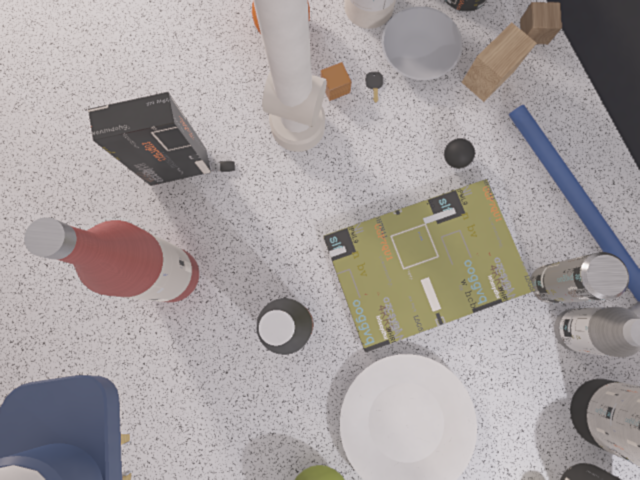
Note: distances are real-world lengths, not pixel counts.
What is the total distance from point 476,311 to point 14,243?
2.119 ft

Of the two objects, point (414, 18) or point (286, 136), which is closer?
point (286, 136)

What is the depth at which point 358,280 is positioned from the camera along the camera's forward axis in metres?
0.622

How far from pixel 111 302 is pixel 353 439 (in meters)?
0.373

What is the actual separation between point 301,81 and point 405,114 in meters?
0.229

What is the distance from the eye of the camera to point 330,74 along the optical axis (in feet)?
2.143

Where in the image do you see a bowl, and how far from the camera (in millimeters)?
(422, 43), 695 millimeters

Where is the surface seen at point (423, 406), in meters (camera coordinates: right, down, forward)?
(0.136, 0.219, 0.606)

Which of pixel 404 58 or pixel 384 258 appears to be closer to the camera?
pixel 384 258

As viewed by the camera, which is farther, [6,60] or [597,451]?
[6,60]

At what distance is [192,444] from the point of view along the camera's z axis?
1.974 feet

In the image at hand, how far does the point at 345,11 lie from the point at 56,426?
0.666 meters

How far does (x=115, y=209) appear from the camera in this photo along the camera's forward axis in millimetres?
655

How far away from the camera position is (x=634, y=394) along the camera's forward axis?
51.7cm

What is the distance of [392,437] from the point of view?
599 millimetres

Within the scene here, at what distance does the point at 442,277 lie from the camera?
0.623 meters

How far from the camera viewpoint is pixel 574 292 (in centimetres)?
53.3

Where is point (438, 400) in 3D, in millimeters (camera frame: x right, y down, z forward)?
(156, 212, 607)

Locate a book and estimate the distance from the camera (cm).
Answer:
(427,265), 62.5 cm
